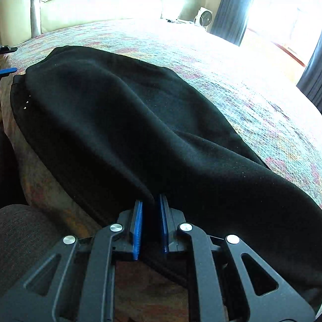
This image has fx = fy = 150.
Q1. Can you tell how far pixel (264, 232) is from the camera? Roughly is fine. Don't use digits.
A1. one hundred thirty millimetres

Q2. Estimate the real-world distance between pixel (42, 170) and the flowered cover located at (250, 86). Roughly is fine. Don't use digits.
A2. five hundred sixty-one millimetres

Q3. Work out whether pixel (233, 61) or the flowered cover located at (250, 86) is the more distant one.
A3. pixel (233, 61)

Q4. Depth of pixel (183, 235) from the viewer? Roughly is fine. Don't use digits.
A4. seventy-eight millimetres

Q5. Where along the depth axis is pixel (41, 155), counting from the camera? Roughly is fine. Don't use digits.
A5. one hundred forty-four millimetres

